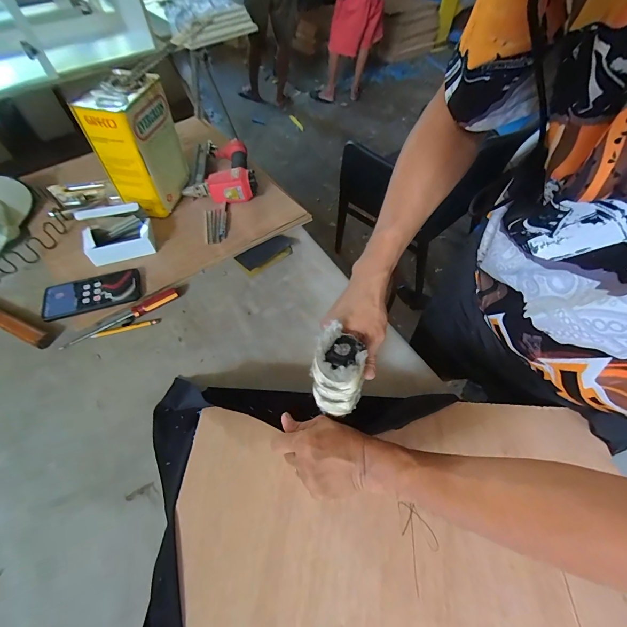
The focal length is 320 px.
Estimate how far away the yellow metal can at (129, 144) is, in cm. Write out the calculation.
Edges: (127, 96), (168, 216)
Real span parallel to the image plane ≈ 27.4 cm
Apparent span = √((168 - 127)² + (216 - 96)²) = 127 px
Depth = focal length · real span / apparent span = 320 · 27.4 / 127 = 69.0 cm
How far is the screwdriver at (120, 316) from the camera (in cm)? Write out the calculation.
Edges: (63, 349), (177, 289)
Real span parallel to the image plane ≈ 24.2 cm
Apparent span = √((177 - 63)² + (349 - 289)²) = 129 px
Depth = focal length · real span / apparent span = 320 · 24.2 / 129 = 60.0 cm
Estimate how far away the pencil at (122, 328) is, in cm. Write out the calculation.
Edges: (91, 336), (161, 319)
Real span parallel to the image plane ≈ 13.6 cm
Apparent span = √((161 - 91)² + (336 - 319)²) = 72 px
Depth = focal length · real span / apparent span = 320 · 13.6 / 72 = 60.4 cm
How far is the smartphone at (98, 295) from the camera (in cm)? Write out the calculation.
Edges: (41, 306), (142, 283)
Real span parallel to the image plane ≈ 19.5 cm
Apparent span = √((142 - 41)² + (306 - 283)²) = 104 px
Depth = focal length · real span / apparent span = 320 · 19.5 / 104 = 60.0 cm
